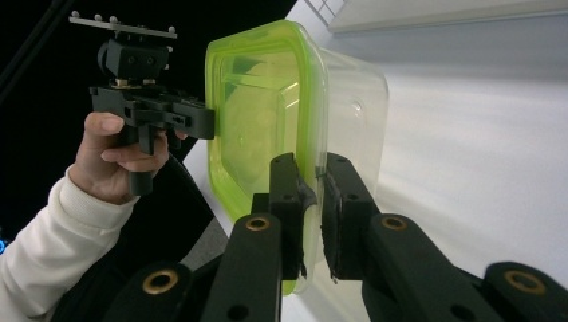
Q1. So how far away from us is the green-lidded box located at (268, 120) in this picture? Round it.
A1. The green-lidded box located at (268, 120) sits about 19 centimetres away.

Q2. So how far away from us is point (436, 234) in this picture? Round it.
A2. Point (436, 234) sits about 18 centimetres away.

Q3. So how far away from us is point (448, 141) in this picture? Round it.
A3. Point (448, 141) sits about 20 centimetres away.

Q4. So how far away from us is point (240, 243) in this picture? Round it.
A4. Point (240, 243) sits about 6 centimetres away.

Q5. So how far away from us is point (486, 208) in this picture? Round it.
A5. Point (486, 208) sits about 17 centimetres away.

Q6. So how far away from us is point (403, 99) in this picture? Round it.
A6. Point (403, 99) sits about 25 centimetres away.

